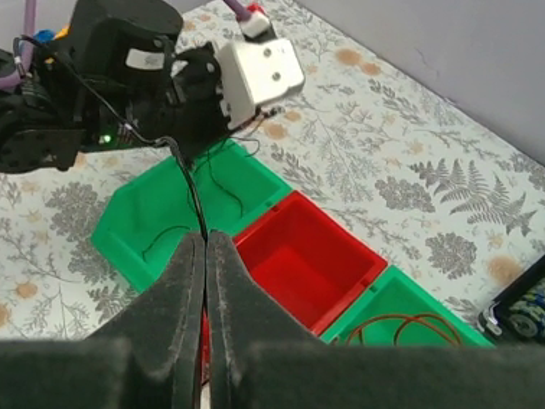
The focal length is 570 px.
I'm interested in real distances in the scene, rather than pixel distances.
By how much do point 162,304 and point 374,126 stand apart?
712 millimetres

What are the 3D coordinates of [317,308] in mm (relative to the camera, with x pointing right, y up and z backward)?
(45, -107, -599)

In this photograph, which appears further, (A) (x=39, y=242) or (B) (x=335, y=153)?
(B) (x=335, y=153)

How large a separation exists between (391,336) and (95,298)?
0.30m

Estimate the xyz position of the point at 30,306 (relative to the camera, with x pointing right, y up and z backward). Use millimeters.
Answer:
(-247, -104, -562)

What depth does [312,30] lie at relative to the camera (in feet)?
2.93

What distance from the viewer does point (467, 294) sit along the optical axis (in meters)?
0.64

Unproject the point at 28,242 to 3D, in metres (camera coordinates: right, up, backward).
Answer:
(-0.270, -0.043, -0.605)

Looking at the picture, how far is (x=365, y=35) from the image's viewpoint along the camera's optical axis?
0.87m

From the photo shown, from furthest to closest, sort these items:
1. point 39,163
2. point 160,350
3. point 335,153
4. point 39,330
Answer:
point 335,153, point 39,330, point 39,163, point 160,350

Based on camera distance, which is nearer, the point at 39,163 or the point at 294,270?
the point at 39,163

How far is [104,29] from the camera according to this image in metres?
0.34

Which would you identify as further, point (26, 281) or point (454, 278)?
point (454, 278)

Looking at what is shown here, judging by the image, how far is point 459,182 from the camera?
2.402 feet

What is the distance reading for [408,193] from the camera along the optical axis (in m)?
0.71

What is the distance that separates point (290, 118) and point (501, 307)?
345mm

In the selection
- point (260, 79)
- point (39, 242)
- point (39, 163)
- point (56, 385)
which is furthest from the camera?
point (39, 242)

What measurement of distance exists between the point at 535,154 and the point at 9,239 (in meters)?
0.66

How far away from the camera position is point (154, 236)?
2.056 feet

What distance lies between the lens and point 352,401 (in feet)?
0.11

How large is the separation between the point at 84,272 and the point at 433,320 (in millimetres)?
350

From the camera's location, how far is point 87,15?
351 mm

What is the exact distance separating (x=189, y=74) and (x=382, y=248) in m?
0.33
